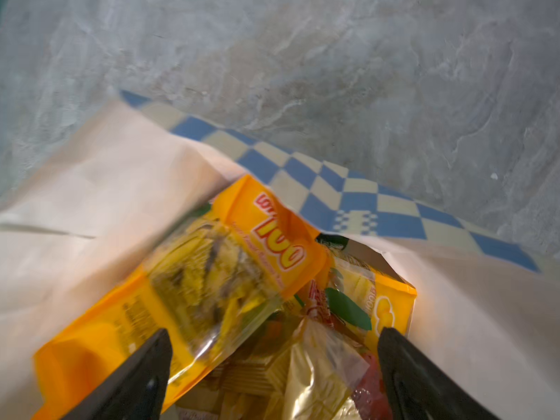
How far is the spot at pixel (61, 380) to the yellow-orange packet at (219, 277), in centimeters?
8.1 centimeters
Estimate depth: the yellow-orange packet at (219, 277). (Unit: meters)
0.121 meters
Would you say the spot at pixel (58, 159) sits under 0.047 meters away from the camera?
no
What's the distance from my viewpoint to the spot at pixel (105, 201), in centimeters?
9.8 centimeters
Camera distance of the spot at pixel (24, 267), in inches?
3.7 inches
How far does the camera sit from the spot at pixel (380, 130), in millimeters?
323 millimeters
